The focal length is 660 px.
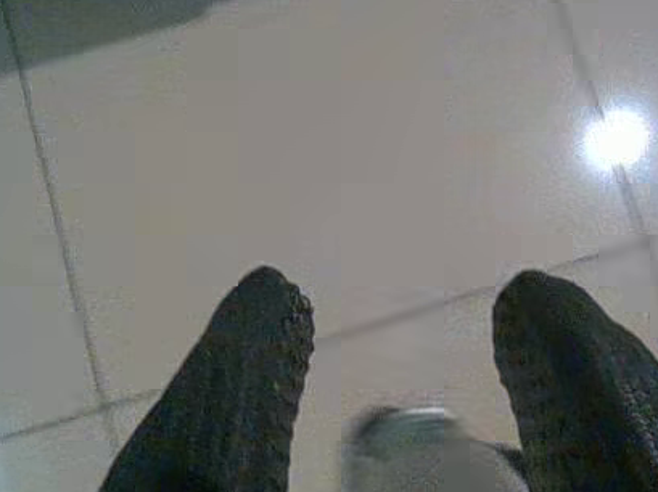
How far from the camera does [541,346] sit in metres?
0.082

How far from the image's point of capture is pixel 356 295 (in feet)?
2.166

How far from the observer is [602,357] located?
0.072m

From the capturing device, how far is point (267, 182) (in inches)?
26.95

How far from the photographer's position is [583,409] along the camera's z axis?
0.070m

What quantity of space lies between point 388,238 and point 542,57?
0.253m

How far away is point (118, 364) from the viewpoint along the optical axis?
662mm

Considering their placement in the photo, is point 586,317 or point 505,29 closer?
point 586,317

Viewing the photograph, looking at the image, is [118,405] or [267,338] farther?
[118,405]

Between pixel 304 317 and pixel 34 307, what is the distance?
2.158 ft

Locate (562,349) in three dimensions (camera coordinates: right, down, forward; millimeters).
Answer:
(28, 12, 77)

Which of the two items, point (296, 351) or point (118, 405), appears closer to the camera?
point (296, 351)

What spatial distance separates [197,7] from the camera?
711 mm

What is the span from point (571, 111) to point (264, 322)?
666 mm

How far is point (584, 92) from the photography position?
26.81 inches

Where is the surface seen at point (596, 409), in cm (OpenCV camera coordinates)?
(2.9, 1.7, 6.9)

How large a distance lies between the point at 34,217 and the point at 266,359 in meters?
0.689

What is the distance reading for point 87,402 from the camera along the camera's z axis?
659 millimetres

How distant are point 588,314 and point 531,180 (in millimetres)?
623

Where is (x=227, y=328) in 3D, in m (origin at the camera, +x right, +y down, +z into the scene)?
(-0.012, 0.010, 0.081)

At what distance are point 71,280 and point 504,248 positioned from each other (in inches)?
17.58
